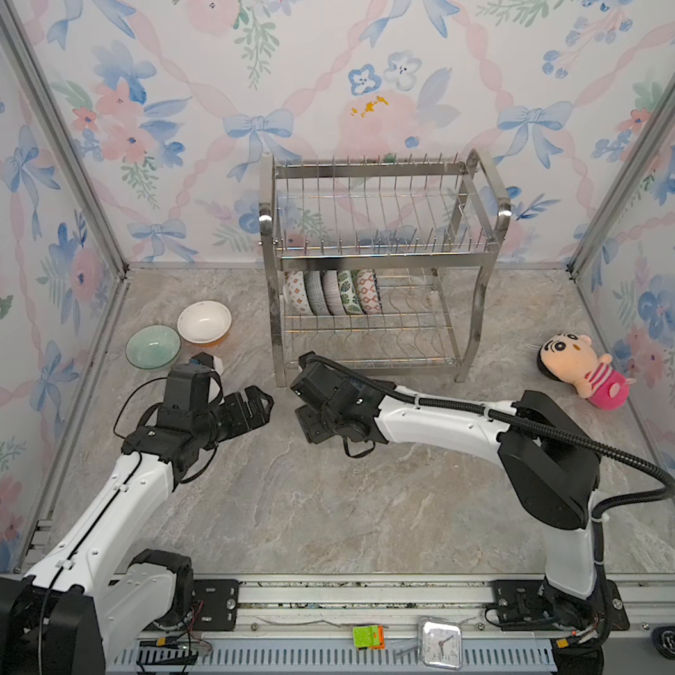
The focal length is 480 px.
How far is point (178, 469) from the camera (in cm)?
60.7
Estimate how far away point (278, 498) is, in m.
0.86
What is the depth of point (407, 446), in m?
0.93
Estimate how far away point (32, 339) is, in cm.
89.8
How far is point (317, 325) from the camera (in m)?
1.07
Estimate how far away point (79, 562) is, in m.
0.44
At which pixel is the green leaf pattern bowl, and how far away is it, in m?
(348, 294), 1.020 m
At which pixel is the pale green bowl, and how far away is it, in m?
(150, 347), 1.040 m
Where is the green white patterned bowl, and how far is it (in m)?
(296, 284), 1.022 m
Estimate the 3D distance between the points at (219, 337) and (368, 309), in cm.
32.6
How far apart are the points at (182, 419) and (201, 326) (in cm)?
44.5
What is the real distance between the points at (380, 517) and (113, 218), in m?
0.90
